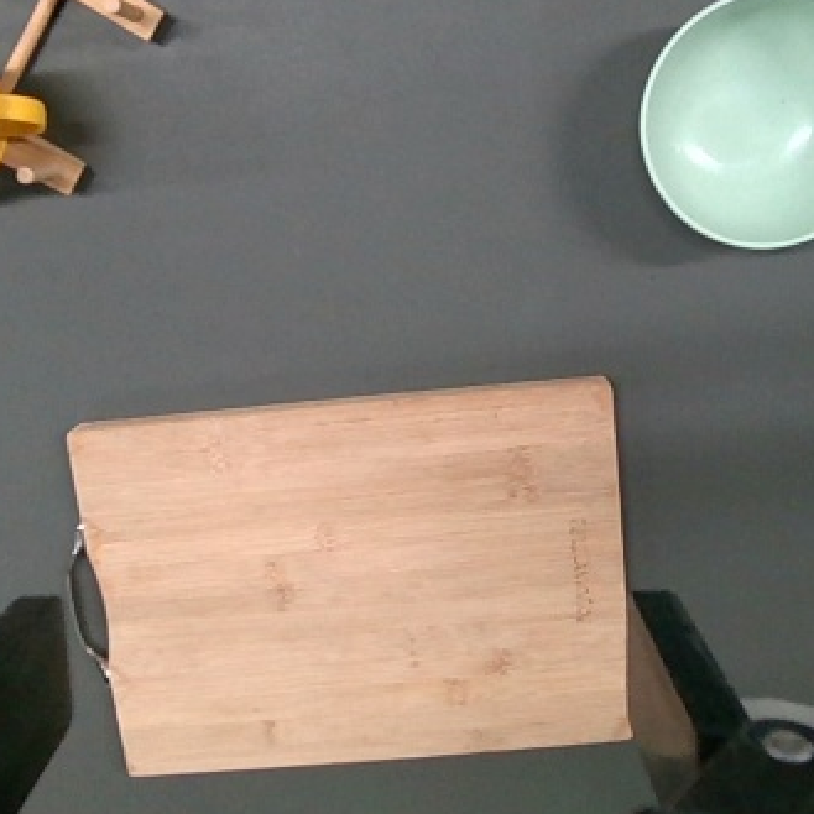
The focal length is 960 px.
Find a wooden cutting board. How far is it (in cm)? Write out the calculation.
Position in the image: (362, 577)
Opposite edges: (105, 602), (623, 557)
Span in pixels = √((623 − 105)² + (602 − 557)²) = 520 px
Actual span ≈ 32.4 cm
Distance = focal length × actual span ÷ span in pixels = 960 × 32.4 ÷ 520 = 59.8 cm
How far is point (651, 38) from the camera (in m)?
0.546
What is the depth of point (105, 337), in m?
0.584
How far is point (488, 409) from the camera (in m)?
0.572
